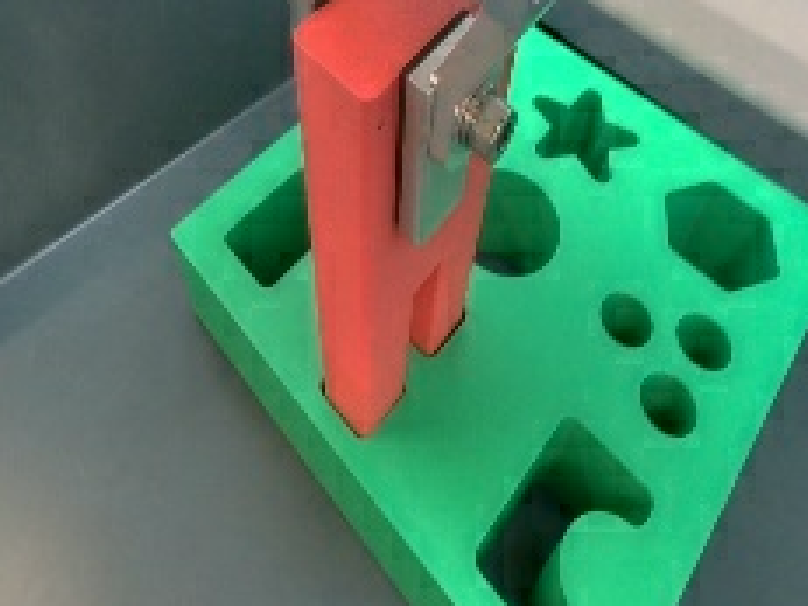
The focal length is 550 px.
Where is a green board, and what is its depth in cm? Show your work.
Location: (547, 492)
Endpoints: (344, 509), (773, 189)
Span in the image = sqrt((773 - 344)^2 + (509 - 189)^2) = 535 px
Actual span: about 23.6 cm
Distance from the camera = focal length * actual span / span in the image = 550 * 23.6 / 535 = 24.3 cm
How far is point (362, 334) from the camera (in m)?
0.16
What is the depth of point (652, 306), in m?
0.23
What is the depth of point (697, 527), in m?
0.19
